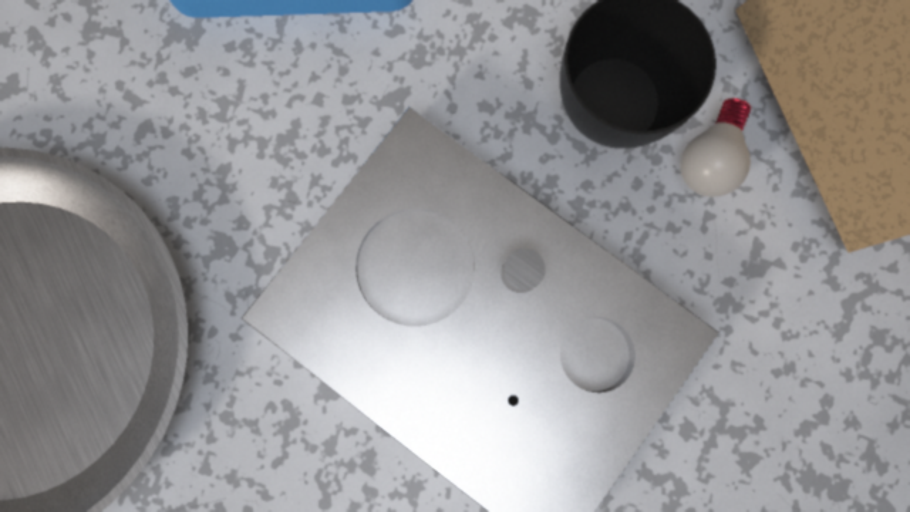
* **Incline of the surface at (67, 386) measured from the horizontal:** 0 deg
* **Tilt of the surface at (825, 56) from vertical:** 22 deg
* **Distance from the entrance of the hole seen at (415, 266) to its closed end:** 0.5cm
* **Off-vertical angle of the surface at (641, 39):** 16 deg
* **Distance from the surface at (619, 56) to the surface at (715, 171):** 6.8cm
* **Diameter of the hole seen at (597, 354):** 2.9cm
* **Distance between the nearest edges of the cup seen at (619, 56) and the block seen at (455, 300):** 3.3cm
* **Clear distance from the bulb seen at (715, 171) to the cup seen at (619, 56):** 1.0cm
